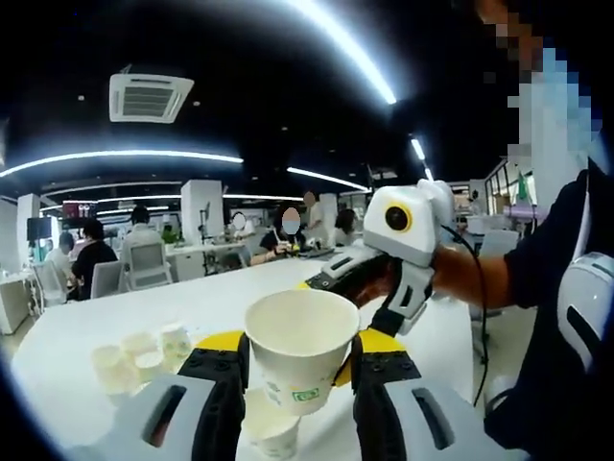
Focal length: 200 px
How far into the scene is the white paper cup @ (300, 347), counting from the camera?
12.9cm
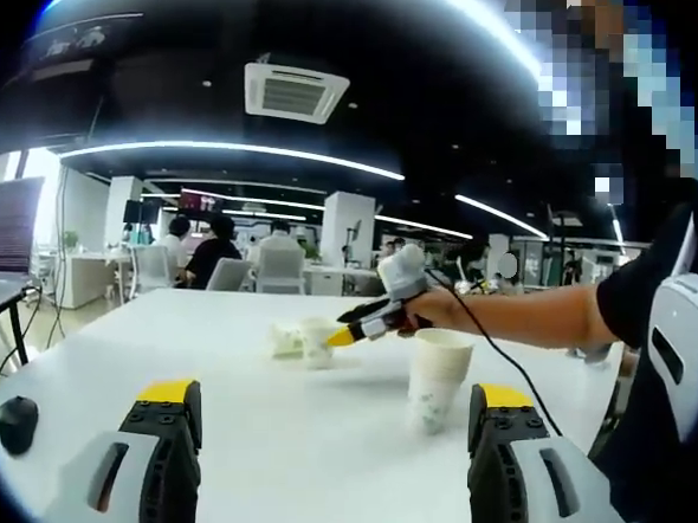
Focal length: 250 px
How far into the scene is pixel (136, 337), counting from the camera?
38.0cm
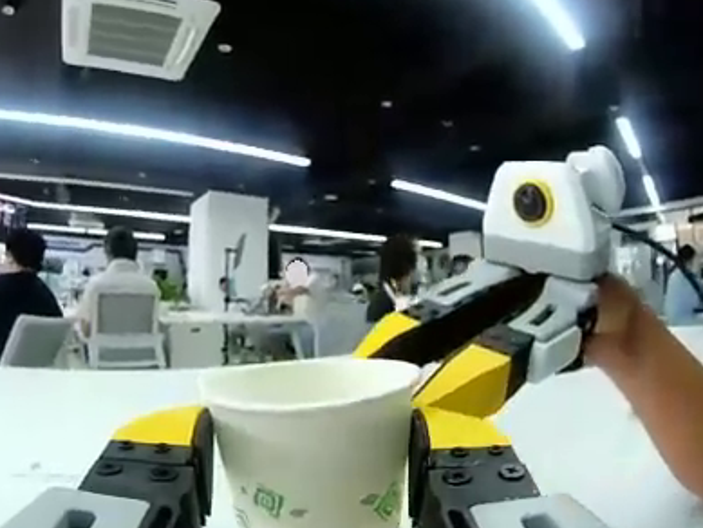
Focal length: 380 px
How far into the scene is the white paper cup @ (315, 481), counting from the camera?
8.8cm
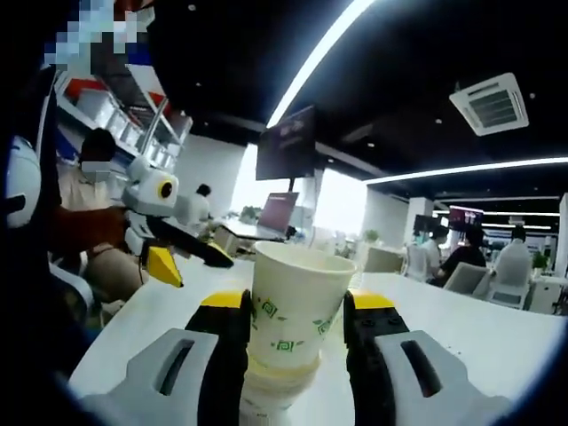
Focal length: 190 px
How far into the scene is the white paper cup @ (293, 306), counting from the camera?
9.3cm
